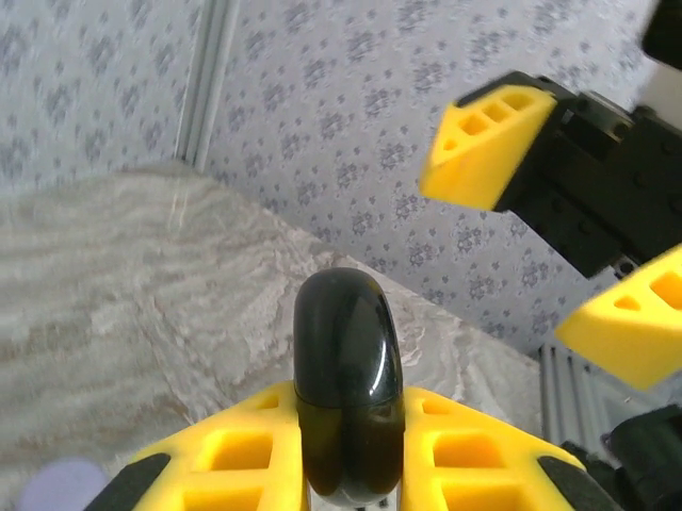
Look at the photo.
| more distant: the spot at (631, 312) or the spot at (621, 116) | spot at (621, 116) |
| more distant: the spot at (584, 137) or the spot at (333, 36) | spot at (333, 36) |
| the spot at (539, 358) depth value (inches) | 26.8 |
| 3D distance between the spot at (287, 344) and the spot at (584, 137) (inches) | 14.6 |
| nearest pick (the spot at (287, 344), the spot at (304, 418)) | spot at (304, 418) |
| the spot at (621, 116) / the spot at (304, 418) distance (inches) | 7.2 |
